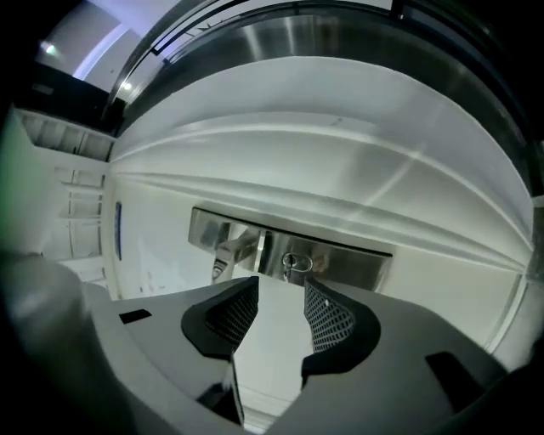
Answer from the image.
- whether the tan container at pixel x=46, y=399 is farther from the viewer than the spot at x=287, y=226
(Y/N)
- tan container not found
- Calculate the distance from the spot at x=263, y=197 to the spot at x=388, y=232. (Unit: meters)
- 0.157 m
